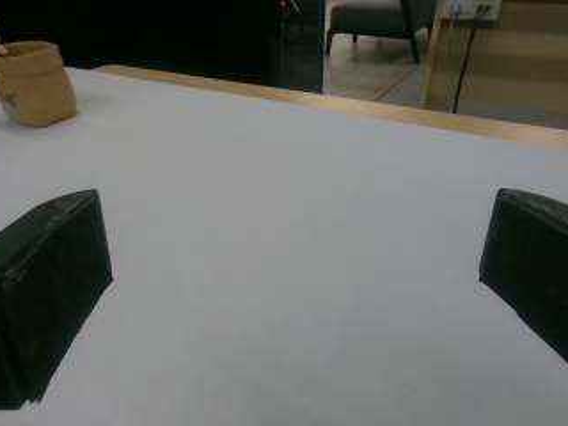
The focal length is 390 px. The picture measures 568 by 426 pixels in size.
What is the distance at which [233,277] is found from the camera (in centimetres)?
22.3

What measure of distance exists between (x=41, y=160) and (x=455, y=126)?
42.6 centimetres

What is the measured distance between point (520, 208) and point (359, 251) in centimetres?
16.7

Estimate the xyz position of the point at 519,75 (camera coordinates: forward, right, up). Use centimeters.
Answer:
(132.4, 79.0, 46.3)

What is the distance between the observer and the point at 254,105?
0.458 metres

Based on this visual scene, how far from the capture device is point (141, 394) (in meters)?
0.165

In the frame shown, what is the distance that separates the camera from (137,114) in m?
0.444

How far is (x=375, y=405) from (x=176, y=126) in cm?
34.2

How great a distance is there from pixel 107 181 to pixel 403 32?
3285mm

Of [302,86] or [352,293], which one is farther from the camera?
[302,86]

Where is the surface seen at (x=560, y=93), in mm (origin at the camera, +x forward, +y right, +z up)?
(1292, 901, 392)

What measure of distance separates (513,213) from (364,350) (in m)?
0.123

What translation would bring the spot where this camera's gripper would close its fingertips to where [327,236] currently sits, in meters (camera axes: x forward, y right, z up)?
(0.139, 0.024, -0.009)

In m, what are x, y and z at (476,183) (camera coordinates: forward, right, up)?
(0.297, 0.145, 0.022)

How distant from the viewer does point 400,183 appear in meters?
0.302

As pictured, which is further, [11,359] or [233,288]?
[233,288]

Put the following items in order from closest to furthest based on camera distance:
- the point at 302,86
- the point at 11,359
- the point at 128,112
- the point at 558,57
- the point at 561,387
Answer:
the point at 11,359
the point at 561,387
the point at 128,112
the point at 558,57
the point at 302,86

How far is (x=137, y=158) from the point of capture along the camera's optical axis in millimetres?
351

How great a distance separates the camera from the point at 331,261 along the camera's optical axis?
9.12 inches

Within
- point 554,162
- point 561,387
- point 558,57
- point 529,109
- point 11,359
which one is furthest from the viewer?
point 529,109

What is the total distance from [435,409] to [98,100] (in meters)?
0.505

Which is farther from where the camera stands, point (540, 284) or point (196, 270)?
point (196, 270)

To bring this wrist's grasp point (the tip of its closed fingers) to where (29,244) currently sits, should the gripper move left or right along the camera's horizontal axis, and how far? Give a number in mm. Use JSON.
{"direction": "left", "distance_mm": 48}

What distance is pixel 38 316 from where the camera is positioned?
6.5 centimetres

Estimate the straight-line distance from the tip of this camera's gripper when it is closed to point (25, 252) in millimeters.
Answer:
69

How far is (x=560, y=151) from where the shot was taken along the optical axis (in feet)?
1.098

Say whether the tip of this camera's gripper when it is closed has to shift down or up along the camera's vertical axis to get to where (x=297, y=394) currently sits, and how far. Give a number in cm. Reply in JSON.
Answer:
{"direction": "down", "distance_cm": 7.1}
